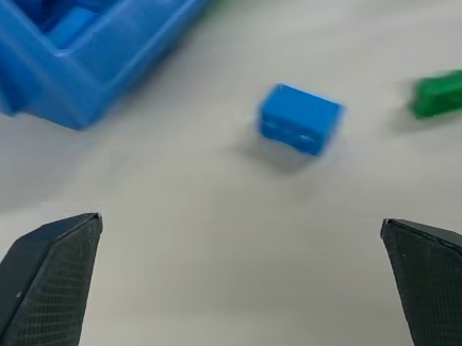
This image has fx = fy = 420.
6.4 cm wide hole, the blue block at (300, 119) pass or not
Yep
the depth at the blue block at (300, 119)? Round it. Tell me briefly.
17 cm, roughly.
